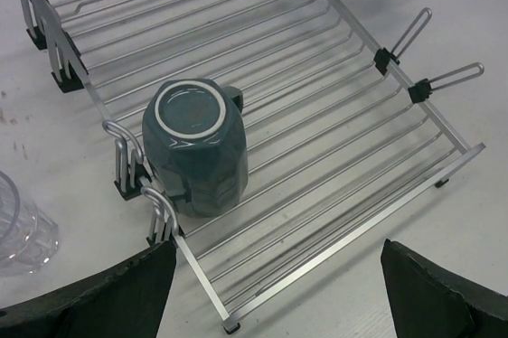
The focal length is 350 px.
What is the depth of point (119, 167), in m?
0.295
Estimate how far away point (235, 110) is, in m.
0.257
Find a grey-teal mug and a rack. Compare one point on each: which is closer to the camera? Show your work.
Grey-teal mug: pixel (193, 131), depth ≈ 23.8 cm
Rack: pixel (350, 140), depth ≈ 43.6 cm
Compare the depths: 23.8 < 43.6
Closer to the camera: grey-teal mug
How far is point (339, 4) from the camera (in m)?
0.417
